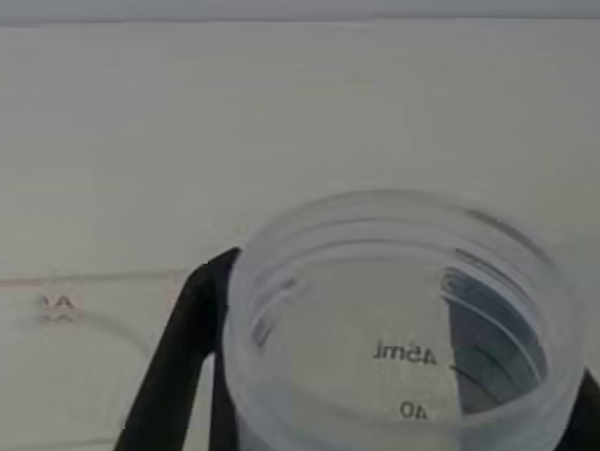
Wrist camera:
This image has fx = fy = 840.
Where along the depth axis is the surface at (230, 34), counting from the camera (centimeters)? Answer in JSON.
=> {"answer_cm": 34}
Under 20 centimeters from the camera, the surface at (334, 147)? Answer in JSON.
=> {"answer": false}
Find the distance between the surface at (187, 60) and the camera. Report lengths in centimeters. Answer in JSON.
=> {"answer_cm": 33}
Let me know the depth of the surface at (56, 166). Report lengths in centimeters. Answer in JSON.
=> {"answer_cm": 28}
